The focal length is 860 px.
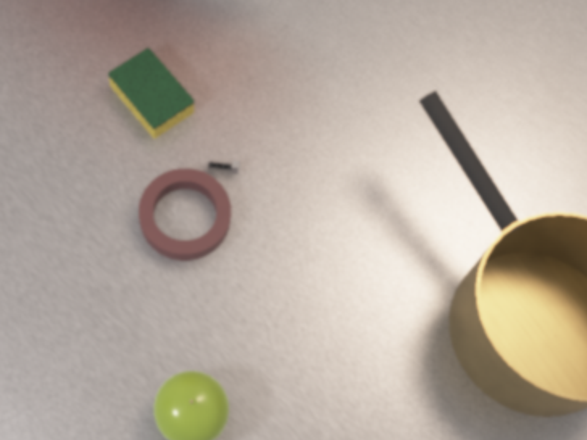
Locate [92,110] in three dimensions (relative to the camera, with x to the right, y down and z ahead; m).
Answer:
(-0.256, -0.140, 1.072)

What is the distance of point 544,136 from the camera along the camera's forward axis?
44.36 inches

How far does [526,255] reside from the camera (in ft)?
3.47

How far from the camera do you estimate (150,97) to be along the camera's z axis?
3.454ft

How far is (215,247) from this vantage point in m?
1.01

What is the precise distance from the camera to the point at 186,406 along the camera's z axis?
2.874ft

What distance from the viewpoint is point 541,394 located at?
0.90m

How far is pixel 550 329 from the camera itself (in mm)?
1026

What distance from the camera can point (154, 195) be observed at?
101.2 cm

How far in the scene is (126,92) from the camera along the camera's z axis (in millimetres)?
1052

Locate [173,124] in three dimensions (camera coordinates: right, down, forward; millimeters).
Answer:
(-152, -120, 1069)
